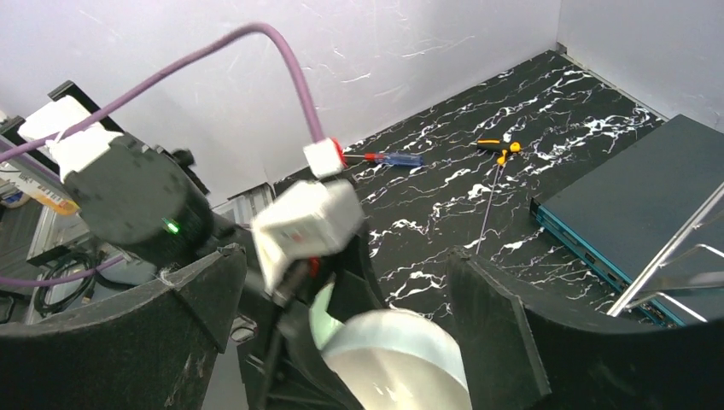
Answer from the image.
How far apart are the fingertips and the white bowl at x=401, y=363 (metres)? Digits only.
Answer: 0.114
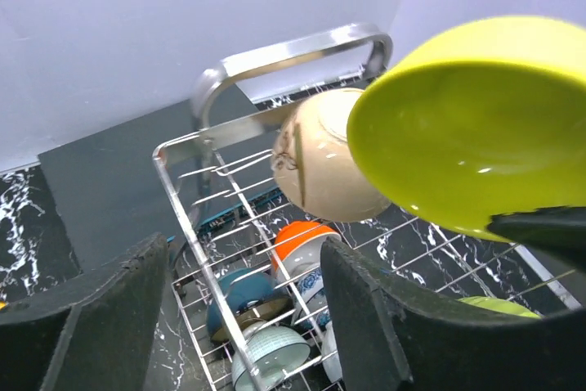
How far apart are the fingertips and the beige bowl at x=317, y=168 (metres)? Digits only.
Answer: 0.133
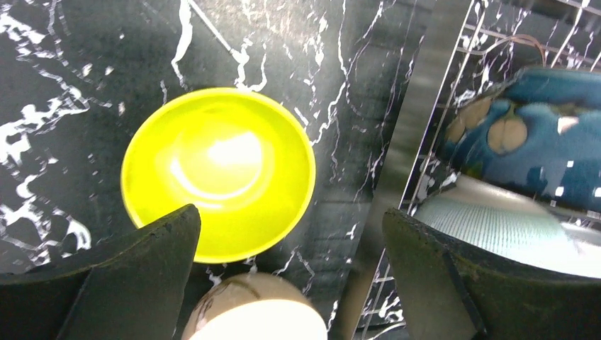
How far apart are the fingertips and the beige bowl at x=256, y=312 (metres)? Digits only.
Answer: 0.107
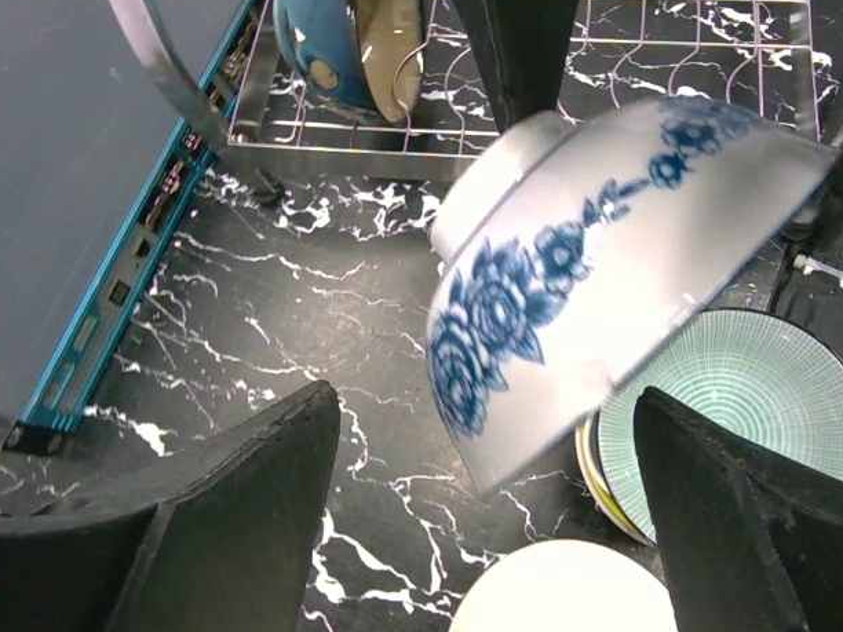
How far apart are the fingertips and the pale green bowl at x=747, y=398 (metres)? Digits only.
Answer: 0.172
